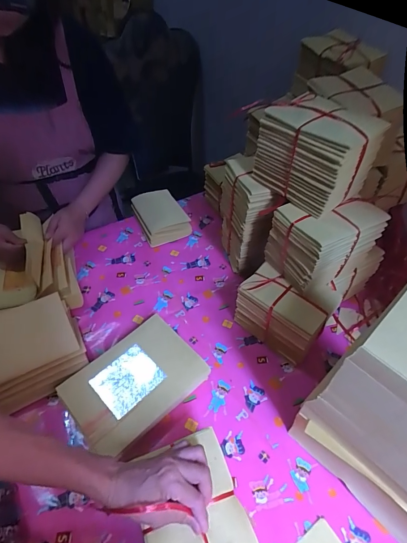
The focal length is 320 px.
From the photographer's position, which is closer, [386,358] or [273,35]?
[386,358]

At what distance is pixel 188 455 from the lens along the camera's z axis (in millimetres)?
399

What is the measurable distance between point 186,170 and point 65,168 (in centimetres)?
94.4

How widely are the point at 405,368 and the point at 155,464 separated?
291 mm

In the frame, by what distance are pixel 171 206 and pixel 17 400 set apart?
58.4 cm

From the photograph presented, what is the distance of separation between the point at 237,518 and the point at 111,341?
392 mm

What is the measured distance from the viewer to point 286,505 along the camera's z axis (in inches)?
19.72

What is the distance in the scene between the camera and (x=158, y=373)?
1.929 feet

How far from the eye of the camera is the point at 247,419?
0.58 m

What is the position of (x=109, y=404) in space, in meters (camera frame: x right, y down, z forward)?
(-0.161, 0.227, 0.551)

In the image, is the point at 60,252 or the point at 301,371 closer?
the point at 301,371

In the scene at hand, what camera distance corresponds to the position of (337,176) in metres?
0.48

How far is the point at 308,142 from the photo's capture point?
483 mm

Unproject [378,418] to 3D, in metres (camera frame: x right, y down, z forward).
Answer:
(0.183, 0.154, 0.336)

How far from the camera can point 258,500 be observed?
19.93 inches

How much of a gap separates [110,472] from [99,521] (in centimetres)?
17.7

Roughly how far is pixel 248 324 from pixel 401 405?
1.267ft

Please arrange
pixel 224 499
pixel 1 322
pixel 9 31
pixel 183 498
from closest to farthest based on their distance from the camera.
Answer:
pixel 183 498 → pixel 224 499 → pixel 1 322 → pixel 9 31

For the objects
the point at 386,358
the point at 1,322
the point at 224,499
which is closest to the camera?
the point at 386,358

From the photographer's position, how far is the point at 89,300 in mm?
737

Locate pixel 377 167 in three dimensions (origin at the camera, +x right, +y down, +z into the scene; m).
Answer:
(0.345, -0.206, 0.638)

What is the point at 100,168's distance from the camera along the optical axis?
0.79 meters
